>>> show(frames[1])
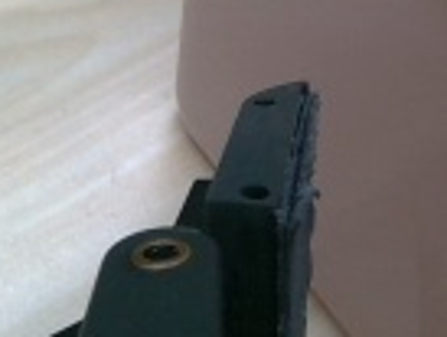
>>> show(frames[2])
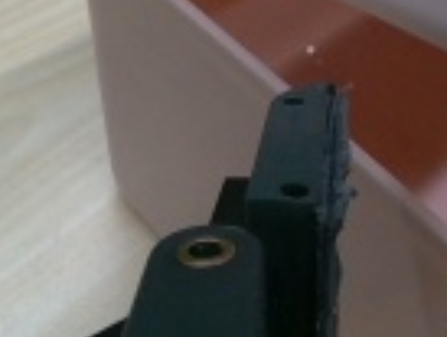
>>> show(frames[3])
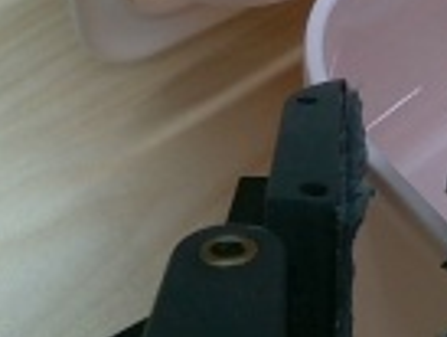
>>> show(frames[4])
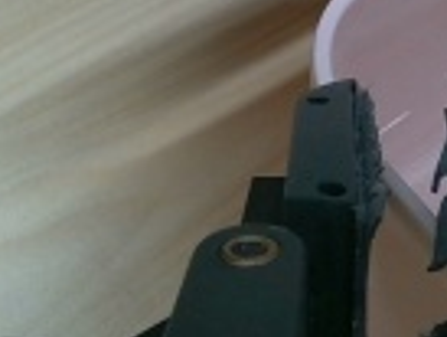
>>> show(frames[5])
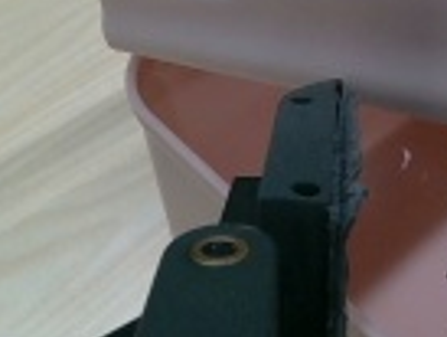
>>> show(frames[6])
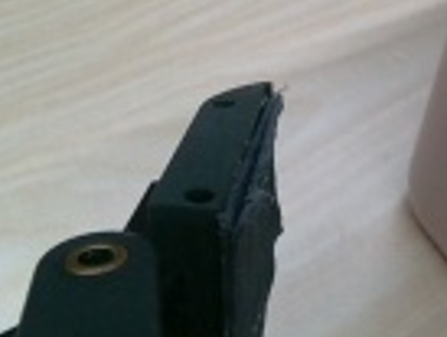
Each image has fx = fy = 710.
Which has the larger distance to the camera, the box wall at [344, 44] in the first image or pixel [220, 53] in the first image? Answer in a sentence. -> Measured from the camera, the farther of the box wall at [344, 44] in the first image and pixel [220, 53] in the first image is pixel [220, 53] in the first image.
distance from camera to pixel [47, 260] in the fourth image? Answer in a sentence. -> The estimated depth of pixel [47, 260] in the fourth image from the camera is 22.9 cm.
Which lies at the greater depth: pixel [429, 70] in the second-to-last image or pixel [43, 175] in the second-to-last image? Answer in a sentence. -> For pixel [429, 70] in the second-to-last image versus pixel [43, 175] in the second-to-last image, the deeper object is pixel [43, 175] in the second-to-last image.
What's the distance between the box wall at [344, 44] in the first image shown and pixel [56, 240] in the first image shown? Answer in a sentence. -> The box wall at [344, 44] in the first image shown and pixel [56, 240] in the first image shown are 10.8 cm apart.
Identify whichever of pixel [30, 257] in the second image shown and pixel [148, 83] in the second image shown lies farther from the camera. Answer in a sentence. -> Comparing pixel [30, 257] in the second image shown with pixel [148, 83] in the second image shown, the object at greater depth is pixel [30, 257] in the second image shown.
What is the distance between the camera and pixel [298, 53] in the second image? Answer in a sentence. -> The distance from the camera to pixel [298, 53] in the second image comes out to 30.2 cm.
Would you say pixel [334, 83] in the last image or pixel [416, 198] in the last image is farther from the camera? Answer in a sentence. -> Of pixel [334, 83] in the last image and pixel [416, 198] in the last image, the one sitting further away is pixel [334, 83] in the last image.
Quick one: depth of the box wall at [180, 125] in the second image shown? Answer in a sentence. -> The box wall at [180, 125] in the second image shown sits 19.2 cm from the camera.
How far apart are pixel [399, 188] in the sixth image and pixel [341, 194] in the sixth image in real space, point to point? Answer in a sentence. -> Measured point to point, pixel [399, 188] in the sixth image and pixel [341, 194] in the sixth image are 2.1 cm apart.
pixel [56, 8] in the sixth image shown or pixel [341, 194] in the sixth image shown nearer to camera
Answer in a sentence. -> Of pixel [56, 8] in the sixth image shown and pixel [341, 194] in the sixth image shown, the camera is closer to pixel [341, 194] in the sixth image shown.
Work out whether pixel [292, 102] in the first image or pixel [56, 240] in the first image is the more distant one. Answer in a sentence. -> Of pixel [292, 102] in the first image and pixel [56, 240] in the first image, the camera is farther from pixel [56, 240] in the first image.
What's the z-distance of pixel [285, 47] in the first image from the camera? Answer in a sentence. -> Measured from the camera, pixel [285, 47] in the first image is 16.2 cm away.
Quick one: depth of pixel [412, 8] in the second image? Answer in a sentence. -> The depth at pixel [412, 8] in the second image is 9.5 cm.
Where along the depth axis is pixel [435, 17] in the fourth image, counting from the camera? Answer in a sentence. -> The camera sees pixel [435, 17] in the fourth image at a depth of 16.0 cm.
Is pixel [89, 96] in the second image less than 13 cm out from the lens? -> no
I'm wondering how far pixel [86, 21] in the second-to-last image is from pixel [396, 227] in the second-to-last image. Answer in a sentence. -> The vector from pixel [396, 227] in the second-to-last image to pixel [86, 21] in the second-to-last image has a length of 21.1 cm.
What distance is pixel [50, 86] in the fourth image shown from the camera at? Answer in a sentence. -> From the look of it, pixel [50, 86] in the fourth image shown is 25.7 cm from the camera.
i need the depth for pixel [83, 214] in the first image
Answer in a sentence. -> Pixel [83, 214] in the first image appears at a camera distance of 21.2 cm.
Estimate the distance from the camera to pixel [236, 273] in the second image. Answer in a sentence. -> Pixel [236, 273] in the second image appears at a camera distance of 7.0 cm.
